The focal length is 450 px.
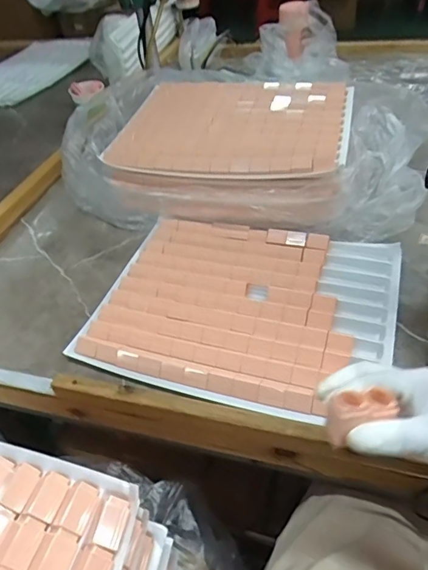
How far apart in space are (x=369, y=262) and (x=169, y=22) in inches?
40.58

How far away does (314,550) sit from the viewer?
48.4cm

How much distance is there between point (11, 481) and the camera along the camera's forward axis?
392mm

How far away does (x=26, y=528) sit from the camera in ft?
1.20

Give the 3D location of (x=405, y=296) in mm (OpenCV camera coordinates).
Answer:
(264, 16, 615)

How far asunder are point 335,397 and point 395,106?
773 mm

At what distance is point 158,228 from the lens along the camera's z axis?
0.72m

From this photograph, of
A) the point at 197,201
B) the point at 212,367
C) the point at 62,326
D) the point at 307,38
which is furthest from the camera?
the point at 307,38

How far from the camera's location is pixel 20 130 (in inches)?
41.29

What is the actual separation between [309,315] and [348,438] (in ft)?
0.86

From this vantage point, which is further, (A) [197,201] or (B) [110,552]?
(A) [197,201]

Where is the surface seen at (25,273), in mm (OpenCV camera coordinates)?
(-303, -18, 720)

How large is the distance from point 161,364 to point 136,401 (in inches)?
2.29

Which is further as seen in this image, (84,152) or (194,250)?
(84,152)

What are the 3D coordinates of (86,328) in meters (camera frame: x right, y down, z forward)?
(-0.171, 0.058, 0.598)

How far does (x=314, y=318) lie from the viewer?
566 mm

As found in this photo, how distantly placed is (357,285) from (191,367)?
10.29 inches

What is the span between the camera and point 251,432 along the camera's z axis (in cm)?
48.0

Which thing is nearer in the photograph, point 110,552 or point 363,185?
point 110,552

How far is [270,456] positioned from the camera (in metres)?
0.51

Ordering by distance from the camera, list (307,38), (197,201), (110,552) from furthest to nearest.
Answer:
1. (307,38)
2. (197,201)
3. (110,552)

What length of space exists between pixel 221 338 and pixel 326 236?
0.24 meters

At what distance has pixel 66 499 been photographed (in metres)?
0.38
